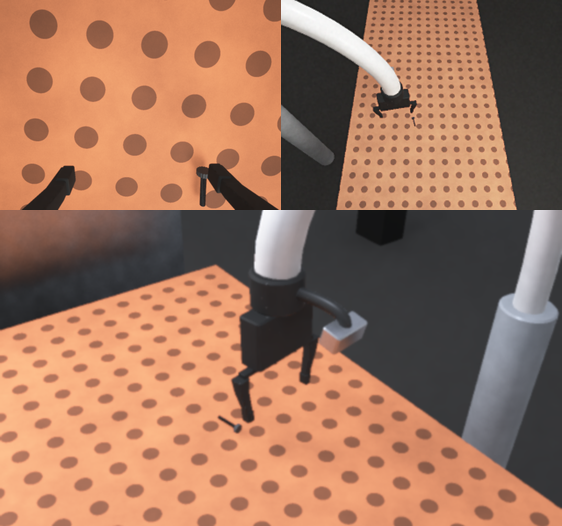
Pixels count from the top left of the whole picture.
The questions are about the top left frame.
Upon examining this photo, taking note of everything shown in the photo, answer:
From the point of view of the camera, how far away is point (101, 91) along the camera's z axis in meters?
0.14

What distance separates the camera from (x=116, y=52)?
0.444 ft

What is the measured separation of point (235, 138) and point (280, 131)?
3.8 cm

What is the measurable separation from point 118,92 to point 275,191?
0.17 m

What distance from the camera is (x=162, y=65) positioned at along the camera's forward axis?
0.14 meters

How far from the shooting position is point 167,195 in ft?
0.55

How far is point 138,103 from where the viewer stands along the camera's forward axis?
14.5 centimetres

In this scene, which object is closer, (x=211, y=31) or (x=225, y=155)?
(x=211, y=31)

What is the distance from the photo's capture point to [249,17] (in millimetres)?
138

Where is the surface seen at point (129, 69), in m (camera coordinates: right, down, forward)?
(-0.009, -0.028, 0.139)

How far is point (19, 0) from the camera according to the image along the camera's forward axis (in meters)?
0.12

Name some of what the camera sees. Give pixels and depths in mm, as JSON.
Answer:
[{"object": "bolt", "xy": [204, 176], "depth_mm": 152}]

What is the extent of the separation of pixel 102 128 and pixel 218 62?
0.340 ft

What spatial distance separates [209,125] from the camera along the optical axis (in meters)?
0.15

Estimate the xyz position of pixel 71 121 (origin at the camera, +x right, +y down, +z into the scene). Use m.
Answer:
(-0.056, 0.013, 0.144)

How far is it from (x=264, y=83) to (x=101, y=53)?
0.423 feet
